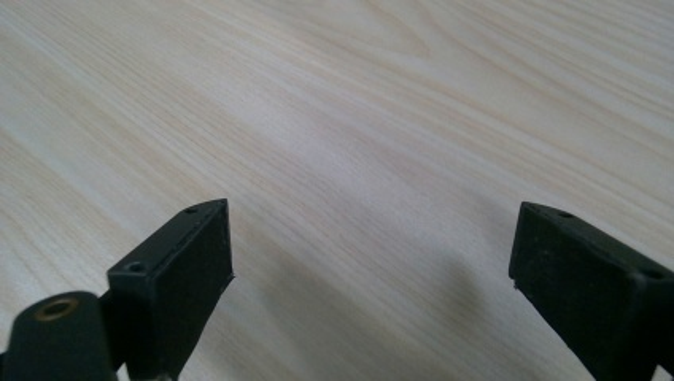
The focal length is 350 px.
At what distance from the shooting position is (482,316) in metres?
0.110

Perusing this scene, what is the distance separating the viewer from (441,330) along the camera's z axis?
0.108m

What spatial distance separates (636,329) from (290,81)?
13.0cm

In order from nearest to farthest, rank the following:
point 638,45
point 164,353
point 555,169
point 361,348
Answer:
point 164,353
point 361,348
point 555,169
point 638,45

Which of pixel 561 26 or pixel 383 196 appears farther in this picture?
pixel 561 26

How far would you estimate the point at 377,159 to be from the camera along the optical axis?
0.131m

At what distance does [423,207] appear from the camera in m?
0.124

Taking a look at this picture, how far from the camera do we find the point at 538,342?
4.22 inches

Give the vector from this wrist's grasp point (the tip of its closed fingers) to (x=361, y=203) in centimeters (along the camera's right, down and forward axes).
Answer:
(0.0, -0.2, 1.1)

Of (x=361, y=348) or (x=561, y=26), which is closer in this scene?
(x=361, y=348)

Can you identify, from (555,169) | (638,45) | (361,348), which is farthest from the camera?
(638,45)

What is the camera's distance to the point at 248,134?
134 millimetres

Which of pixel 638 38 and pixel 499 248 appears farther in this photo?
pixel 638 38

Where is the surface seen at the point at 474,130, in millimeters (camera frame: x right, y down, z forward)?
(54, -23, 136)

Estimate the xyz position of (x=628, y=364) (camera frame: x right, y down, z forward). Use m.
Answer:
(0.053, 0.032, 0.062)

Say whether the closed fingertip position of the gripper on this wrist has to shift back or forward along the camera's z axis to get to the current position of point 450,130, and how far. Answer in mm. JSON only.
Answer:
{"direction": "forward", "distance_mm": 23}

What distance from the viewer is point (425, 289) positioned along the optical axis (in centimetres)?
11.3

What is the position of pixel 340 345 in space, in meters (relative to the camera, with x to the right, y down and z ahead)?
(0.001, 0.048, 0.106)

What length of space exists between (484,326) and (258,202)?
0.085 m

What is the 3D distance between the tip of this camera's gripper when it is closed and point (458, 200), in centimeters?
3.7

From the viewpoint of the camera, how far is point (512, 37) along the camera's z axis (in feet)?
0.508

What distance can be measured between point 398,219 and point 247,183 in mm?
56

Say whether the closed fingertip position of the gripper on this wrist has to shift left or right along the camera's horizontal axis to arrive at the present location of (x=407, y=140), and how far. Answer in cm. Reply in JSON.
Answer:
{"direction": "right", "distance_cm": 1.9}

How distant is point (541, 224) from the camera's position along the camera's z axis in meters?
0.082

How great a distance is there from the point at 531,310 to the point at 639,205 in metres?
0.059

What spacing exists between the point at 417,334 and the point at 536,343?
0.122 feet
